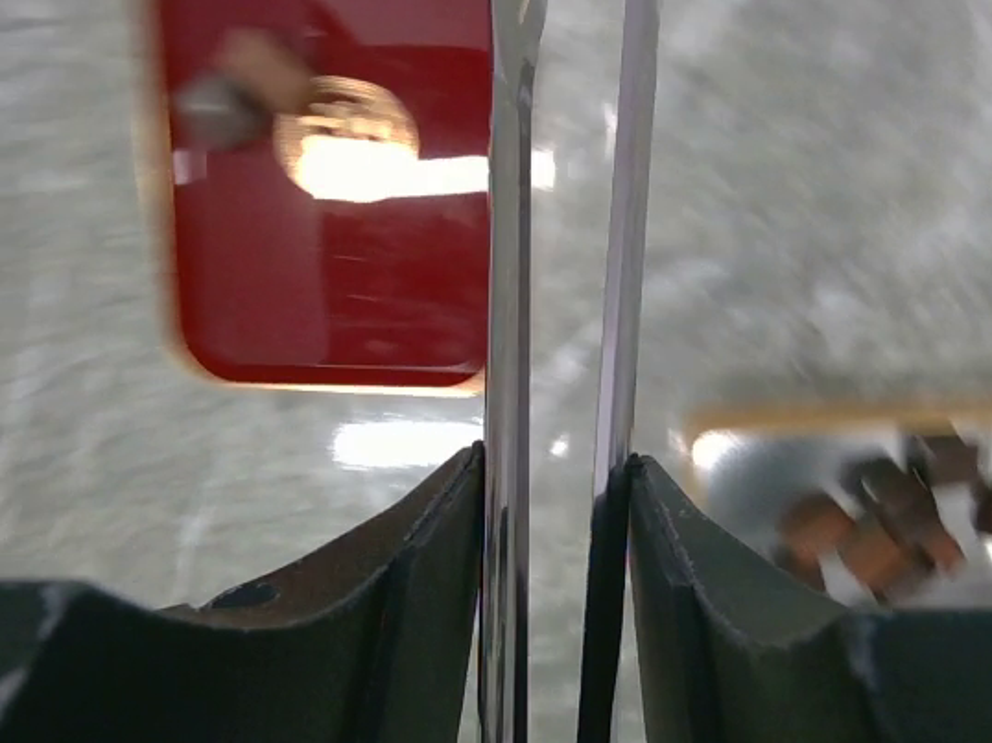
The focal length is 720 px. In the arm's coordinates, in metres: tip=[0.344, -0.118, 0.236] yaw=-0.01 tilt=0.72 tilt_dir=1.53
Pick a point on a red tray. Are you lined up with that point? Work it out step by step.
Red tray: at (305, 284)
Spot straight below the gripper: (566, 344)
Error right in the image ≈ -0.131 m
Error up in the image ≈ 0.029 m
Image right, in the arm's axes = (cos(yaw), sin(yaw)) = (cos(-0.01), sin(-0.01)) = (1.000, -0.010)
Image up, in the arm's axes = (-sin(yaw), cos(yaw)) = (0.010, 1.000)
Move = error right × image right + error up × image up = -0.131 × (1.000, -0.010) + 0.029 × (0.010, 1.000) = (-0.131, 0.030) m
New position = tip + move = (0.344, -0.118) + (-0.131, 0.030) = (0.213, -0.088) m
Distance to move = √((-0.131)² + 0.030²) = 0.134 m
Lined up (within 0.02 m)? 0.134 ≥ 0.02, so no
